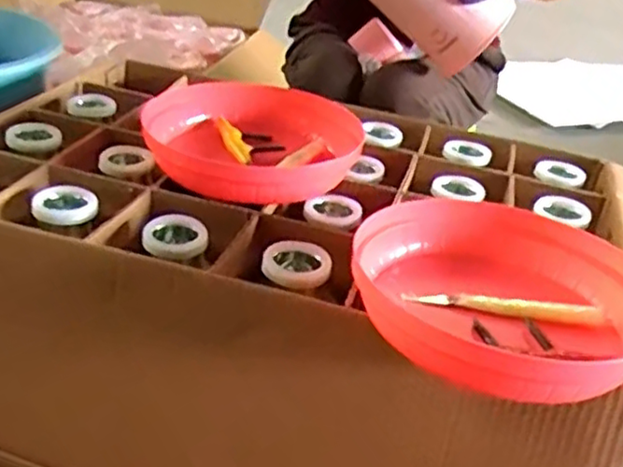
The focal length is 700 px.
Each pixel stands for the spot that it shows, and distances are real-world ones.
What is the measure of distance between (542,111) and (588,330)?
1.70 m

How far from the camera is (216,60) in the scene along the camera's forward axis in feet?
5.11

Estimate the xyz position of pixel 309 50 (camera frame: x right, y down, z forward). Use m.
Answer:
(-0.003, -0.297, 1.136)

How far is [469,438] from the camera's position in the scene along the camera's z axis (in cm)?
56.5

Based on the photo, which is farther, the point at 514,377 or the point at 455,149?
the point at 455,149

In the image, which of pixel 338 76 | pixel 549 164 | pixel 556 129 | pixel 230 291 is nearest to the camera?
pixel 230 291

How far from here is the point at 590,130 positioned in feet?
6.86

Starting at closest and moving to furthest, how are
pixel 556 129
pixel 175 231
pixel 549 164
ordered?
pixel 175 231 < pixel 549 164 < pixel 556 129

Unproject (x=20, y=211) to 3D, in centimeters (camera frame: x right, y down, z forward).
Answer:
(-27.7, -2.1, 65.6)

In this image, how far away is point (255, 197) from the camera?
66.9 cm

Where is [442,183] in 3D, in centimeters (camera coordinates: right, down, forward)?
(14.8, -5.7, 79.9)

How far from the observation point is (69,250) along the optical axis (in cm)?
59.1

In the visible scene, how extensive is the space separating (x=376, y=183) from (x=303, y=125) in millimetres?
126

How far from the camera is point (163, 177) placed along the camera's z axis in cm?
71.5

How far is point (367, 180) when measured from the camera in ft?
2.59

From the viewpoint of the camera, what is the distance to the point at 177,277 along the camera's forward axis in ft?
1.94

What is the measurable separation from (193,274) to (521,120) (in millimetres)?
1685

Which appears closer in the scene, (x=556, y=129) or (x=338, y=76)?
(x=338, y=76)

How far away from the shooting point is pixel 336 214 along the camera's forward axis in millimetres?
731

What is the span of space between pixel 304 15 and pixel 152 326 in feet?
2.73

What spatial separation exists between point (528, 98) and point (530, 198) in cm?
147.3

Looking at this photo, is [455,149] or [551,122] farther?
[551,122]

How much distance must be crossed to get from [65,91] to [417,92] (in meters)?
0.49
